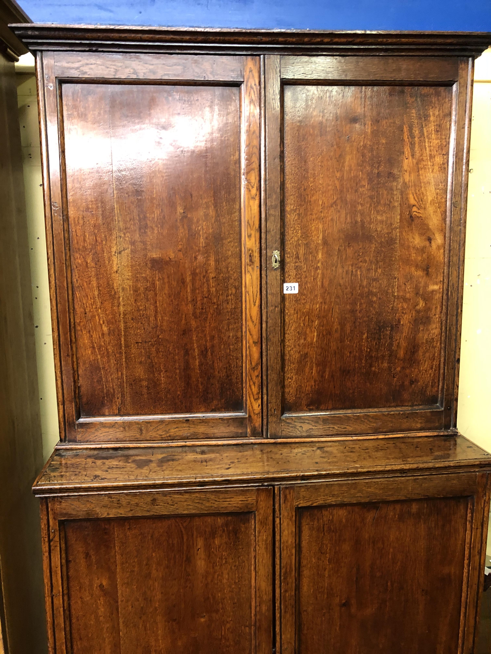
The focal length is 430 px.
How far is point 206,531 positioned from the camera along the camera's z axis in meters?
1.35

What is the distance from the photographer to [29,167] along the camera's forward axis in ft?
5.69

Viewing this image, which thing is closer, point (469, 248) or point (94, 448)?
point (94, 448)

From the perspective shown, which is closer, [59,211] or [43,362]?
[59,211]

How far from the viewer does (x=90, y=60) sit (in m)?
1.32

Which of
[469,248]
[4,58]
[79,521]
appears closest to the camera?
[79,521]

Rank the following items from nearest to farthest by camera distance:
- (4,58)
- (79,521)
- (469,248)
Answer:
1. (79,521)
2. (4,58)
3. (469,248)

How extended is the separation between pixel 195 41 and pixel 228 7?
546 millimetres

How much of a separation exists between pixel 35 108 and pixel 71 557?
1658 mm

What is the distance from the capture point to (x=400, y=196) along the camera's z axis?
146 cm

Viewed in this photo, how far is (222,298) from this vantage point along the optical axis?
1.46m

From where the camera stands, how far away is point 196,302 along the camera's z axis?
1451mm

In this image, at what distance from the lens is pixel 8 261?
5.15 feet

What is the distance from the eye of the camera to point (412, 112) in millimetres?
1431

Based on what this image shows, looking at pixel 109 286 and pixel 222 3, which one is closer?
pixel 109 286

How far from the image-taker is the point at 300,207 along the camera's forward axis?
1.44 metres

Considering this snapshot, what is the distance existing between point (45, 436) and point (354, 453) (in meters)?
1.30

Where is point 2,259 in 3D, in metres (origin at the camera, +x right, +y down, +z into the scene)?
(-0.86, -0.24, 1.52)

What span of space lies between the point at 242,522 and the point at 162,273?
2.77 feet

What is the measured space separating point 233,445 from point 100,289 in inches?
27.5

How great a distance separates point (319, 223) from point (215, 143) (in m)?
0.43

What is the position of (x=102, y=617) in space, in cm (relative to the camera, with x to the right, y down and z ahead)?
(-45, 91, 134)

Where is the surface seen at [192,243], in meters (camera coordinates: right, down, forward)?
(-0.18, -0.28, 1.42)
